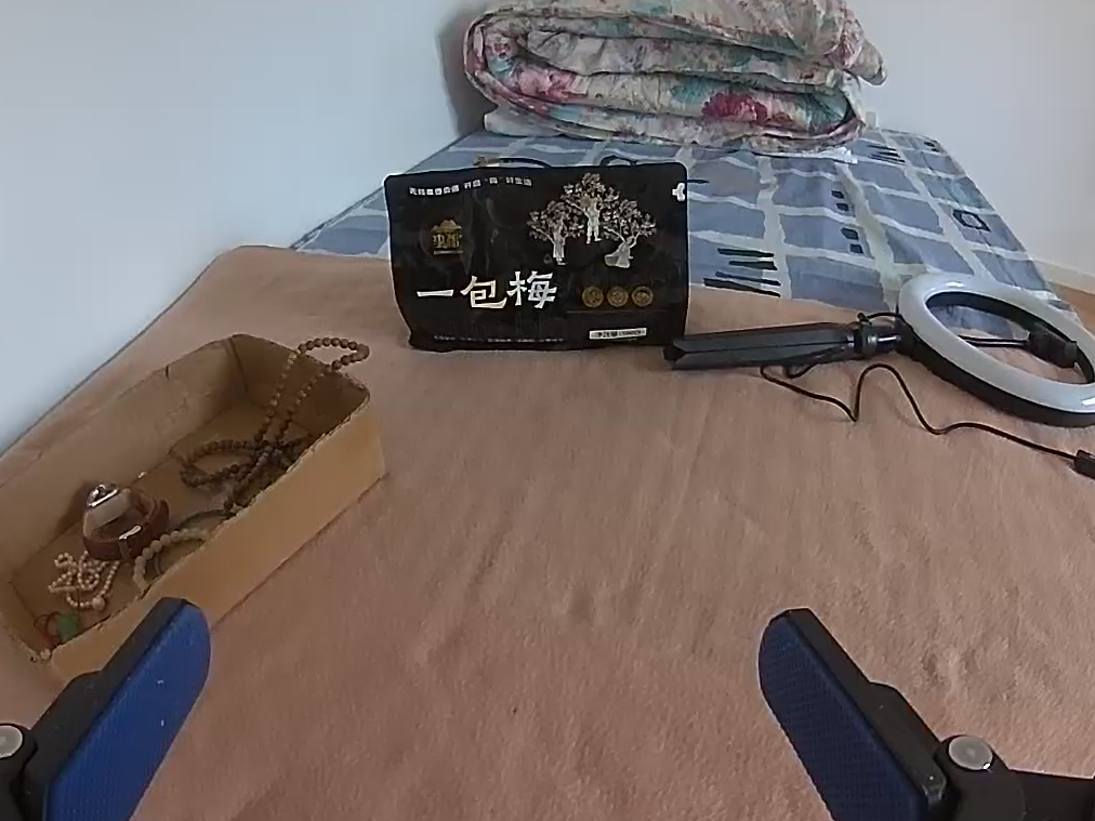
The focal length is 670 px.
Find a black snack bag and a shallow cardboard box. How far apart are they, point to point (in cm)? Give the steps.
Black snack bag: pixel (505, 255), depth ~ 51.2 cm
Shallow cardboard box: pixel (216, 393), depth ~ 49.1 cm
Gap across the image ~ 24.9 cm
Depth gap = 51.2 - 49.1 = 2.1 cm
Distance = sqrt(gap across the image**2 + depth gap**2) = sqrt(24.9**2 + 2.1**2) = 25.0 cm
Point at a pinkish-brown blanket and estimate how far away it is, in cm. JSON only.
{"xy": [482, 793], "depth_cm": 25.9}
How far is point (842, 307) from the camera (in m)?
0.570
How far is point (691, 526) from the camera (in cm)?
37.6
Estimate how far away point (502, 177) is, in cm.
48.2
